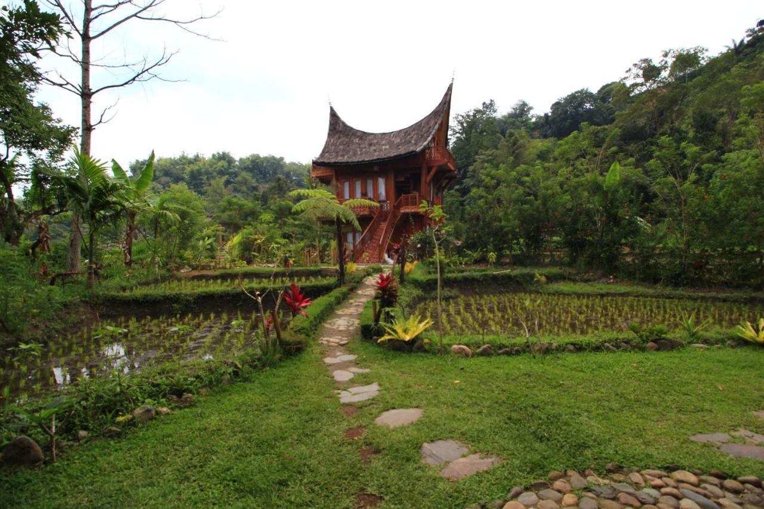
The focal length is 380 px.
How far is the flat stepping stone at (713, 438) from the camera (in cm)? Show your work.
Edges: (689, 438), (732, 438)
Actual span ≈ 31.6 cm
Span in pixels = 732 - 689 = 43 px
Depth = focal length · actual span / span in pixels = 380 · 31.6 / 43 = 279.3 cm
